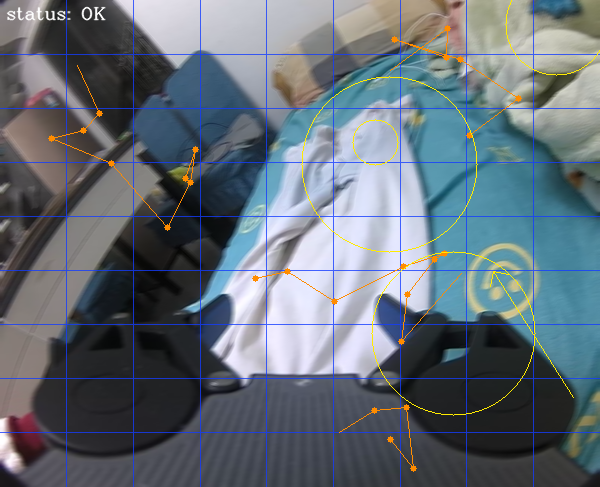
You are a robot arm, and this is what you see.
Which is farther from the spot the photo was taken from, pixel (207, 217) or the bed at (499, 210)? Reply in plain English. Comparing how far pixel (207, 217) and the bed at (499, 210) are from the camera, the farther is pixel (207, 217).
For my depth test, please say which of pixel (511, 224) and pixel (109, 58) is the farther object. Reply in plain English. When pixel (511, 224) and pixel (109, 58) are compared by camera distance, the farther is pixel (109, 58).
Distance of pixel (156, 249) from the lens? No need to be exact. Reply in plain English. Relative to the camera, pixel (156, 249) sits at a depth of 175 cm.
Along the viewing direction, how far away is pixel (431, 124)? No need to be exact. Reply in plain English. The range from the camera to pixel (431, 124) is 42 cm.
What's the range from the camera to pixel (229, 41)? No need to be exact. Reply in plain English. The distance between the lens and pixel (229, 41) is 109 cm.
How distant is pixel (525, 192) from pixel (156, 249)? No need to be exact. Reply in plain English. A string stretched from pixel (156, 249) to pixel (525, 192) would measure 200 cm.
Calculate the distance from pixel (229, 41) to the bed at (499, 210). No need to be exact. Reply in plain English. The 3D distance between pixel (229, 41) and the bed at (499, 210) comes to 137 cm.
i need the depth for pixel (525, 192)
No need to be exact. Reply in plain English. Pixel (525, 192) appears at a camera distance of 25 cm.
